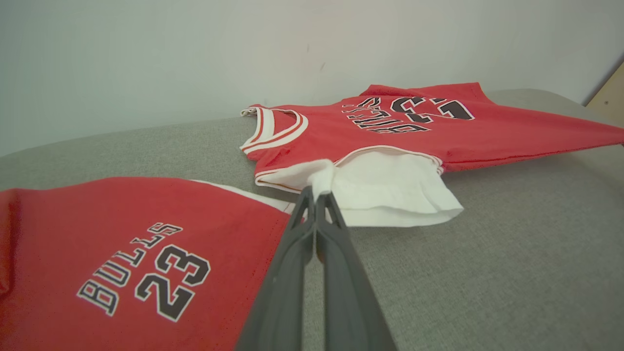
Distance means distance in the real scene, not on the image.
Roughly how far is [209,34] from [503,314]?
1.535 ft

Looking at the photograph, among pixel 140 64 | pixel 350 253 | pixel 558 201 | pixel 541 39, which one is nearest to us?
pixel 350 253

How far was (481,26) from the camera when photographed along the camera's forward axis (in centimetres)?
52.7

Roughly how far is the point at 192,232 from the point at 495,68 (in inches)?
32.09

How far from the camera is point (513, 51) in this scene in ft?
2.006

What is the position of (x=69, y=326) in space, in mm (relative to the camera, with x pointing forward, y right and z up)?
(114, -123, -81)

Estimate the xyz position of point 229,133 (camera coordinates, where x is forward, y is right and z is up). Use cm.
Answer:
(27.7, -9.2, 4.1)

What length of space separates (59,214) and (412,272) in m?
0.248

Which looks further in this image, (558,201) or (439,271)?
(558,201)

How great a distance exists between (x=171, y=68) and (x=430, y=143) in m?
0.398

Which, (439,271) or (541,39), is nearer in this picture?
(439,271)

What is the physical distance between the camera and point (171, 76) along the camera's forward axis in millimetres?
391

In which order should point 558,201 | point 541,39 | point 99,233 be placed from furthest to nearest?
1. point 541,39
2. point 558,201
3. point 99,233

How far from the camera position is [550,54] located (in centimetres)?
66.8

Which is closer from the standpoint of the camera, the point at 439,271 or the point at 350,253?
the point at 350,253

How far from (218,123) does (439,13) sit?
19.29 inches

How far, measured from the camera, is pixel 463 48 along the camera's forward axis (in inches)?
21.74

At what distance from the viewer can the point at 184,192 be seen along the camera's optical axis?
171mm

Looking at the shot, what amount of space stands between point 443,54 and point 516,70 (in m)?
0.315

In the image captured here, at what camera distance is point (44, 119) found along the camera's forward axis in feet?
1.197

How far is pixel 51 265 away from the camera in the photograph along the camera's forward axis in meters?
0.137

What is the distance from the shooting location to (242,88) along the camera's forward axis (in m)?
0.445

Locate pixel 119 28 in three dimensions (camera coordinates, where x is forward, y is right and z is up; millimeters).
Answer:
(325, -268, 199)
